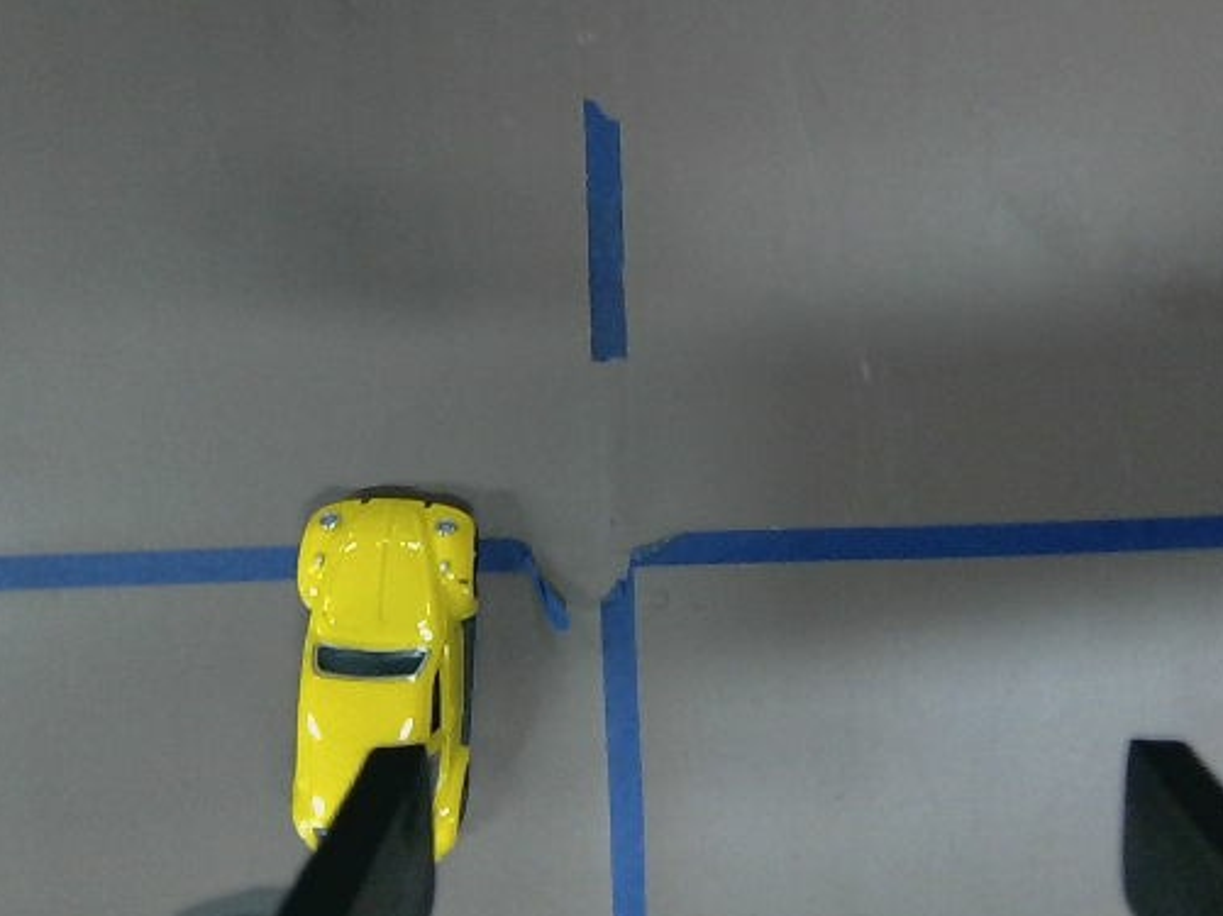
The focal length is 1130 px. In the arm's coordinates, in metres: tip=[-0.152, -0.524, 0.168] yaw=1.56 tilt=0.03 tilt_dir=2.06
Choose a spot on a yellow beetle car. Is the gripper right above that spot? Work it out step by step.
Yellow beetle car: at (386, 555)
Going straight down, the gripper lands at: (720, 495)
Gap right in the picture: about -0.092 m
Gap up in the picture: about -0.011 m
Picture right, in the arm's axes = (cos(yaw), sin(yaw)) = (cos(1.56), sin(1.56)) = (0.011, 1.000)
Picture up, in the arm's axes = (-sin(yaw), cos(yaw)) = (-1.000, 0.011)
Move = gap right * picture right + gap up * picture up = -0.092 * (0.011, 1.000) + (-0.011) * (-1.000, 0.011) = (0.010, -0.092) m
Goal = tip + move = (-0.152, -0.524) + (0.010, -0.092) = (-0.142, -0.616) m
Distance to move = sqrt(0.010^2 + (-0.092)^2) = 0.093 m
Lined up (within 0.02 m)? 0.093 >= 0.02, so no
